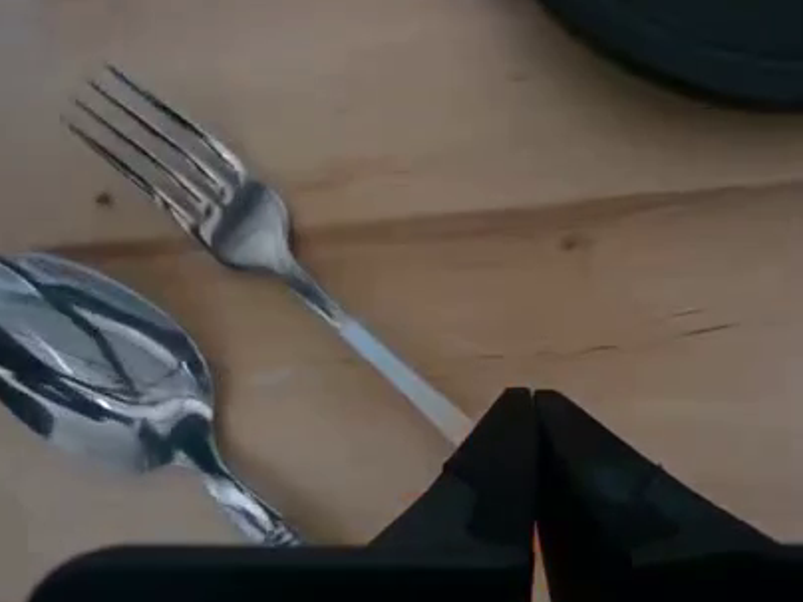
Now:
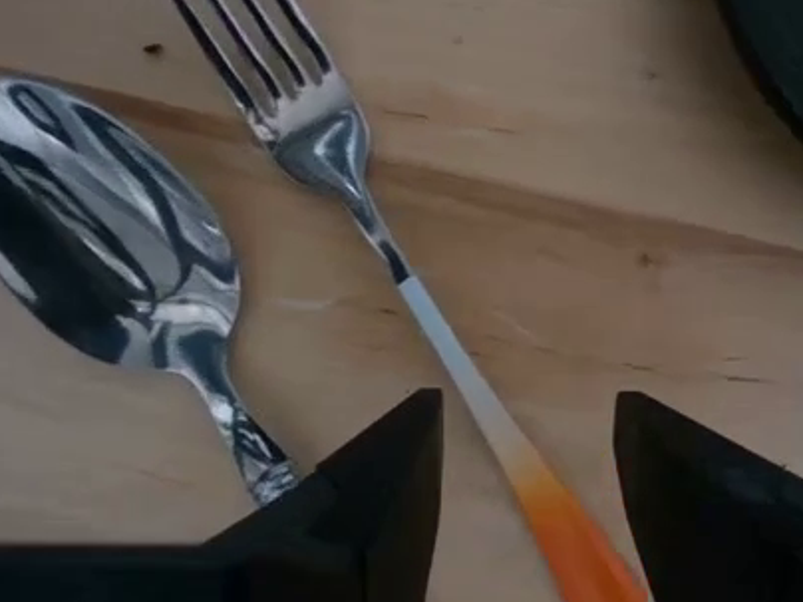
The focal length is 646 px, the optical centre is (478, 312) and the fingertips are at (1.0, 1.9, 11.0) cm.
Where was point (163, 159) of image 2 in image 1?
[121, 285]
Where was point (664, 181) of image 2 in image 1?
[560, 167]
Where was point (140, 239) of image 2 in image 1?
[121, 358]
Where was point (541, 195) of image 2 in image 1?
[450, 216]
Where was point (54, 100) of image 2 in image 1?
[22, 262]
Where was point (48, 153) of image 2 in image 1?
[30, 308]
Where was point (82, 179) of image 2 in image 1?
[62, 321]
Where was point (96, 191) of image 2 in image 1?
[76, 327]
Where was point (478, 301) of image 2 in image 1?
[423, 328]
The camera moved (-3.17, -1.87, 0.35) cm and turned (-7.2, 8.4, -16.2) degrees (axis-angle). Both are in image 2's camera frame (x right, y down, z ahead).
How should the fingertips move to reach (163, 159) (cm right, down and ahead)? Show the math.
Same point in image 1: (121, 285)
Lens distortion: small
Corrected for the turn = (121, 285) rotated by (7.2, -8.4, 16.2) degrees = (13, 71)
Shift in x = 13 − 163 = -150 px
Pixels from centre = 13 − 478 = -465 px
Depth = (focal length × move right − pixels from centre × move ahead) ÷ shift = (646 × (-3.17) − (-465) × 0.35) ÷ (-150) = (-2047.82 − (-162.75)) ÷ (-150) = -1885.07 ÷ (-150) = 12.6 cm
Right of the camera = (x − centre x) × depth ÷ focal length = (163 − 478) × 12.6 ÷ 646 = -6.1 cm
Down from the camera = (y − centre y) × depth ÷ focal length = (159 − 312) × 12.6 ÷ 646 = -3.0 cm
From the fingertips = (right, down, depth) − fingertips = (-6.1, -3.0, 12.6) − (1.0, 1.9, 11.0) = (-7.1, -4.9, 1.6) cm
Between the fingers? no
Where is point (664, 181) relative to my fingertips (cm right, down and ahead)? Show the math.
Same point in image 1: (560, 167)
Lens distortion: small
Corrected for the turn = (560, 167) rotated by (7.2, -8.4, 16.2) degrees = (517, 99)
Shift in x = 517 − 664 = -147 px
Pixels from centre = 517 − 478 = 39 px
Depth = (focal length × move right − pixels from centre × move ahead) ÷ shift = (646 × (-3.17) − 39 × 0.35) ÷ (-147) = (-2047.82 − 13.65) ÷ (-147) = -2061.47 ÷ (-147) = 14.0 cm
Right of the camera = (x − centre x) × depth ÷ focal length = (664 − 478) × 14.0 ÷ 646 = 4.0 cm
Down from the camera = (y − centre y) × depth ÷ focal length = (181 − 312) × 14.0 ÷ 646 = -2.8 cm
From the fingertips = (right, down, depth) − fingertips = (4.0, -2.8, 14.0) − (1.0, 1.9, 11.0) = (3.0, -4.7, 3.0) cm
Between the fingers? no
